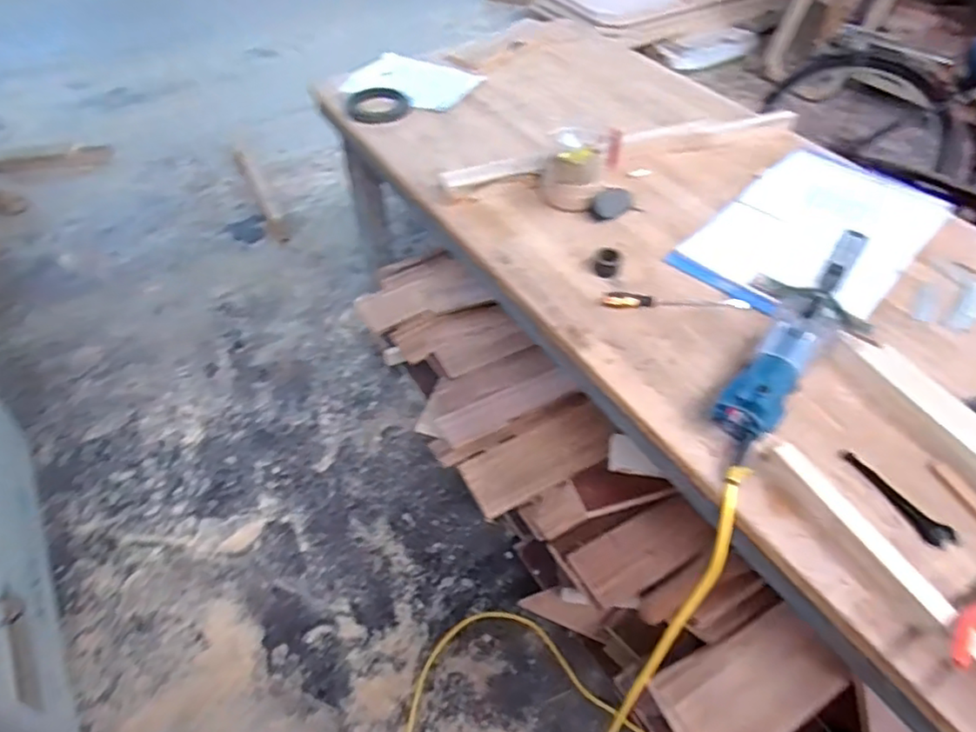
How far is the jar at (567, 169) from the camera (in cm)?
114.5
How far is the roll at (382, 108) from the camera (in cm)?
147.7
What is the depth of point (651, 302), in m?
0.971
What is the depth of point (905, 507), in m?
0.767
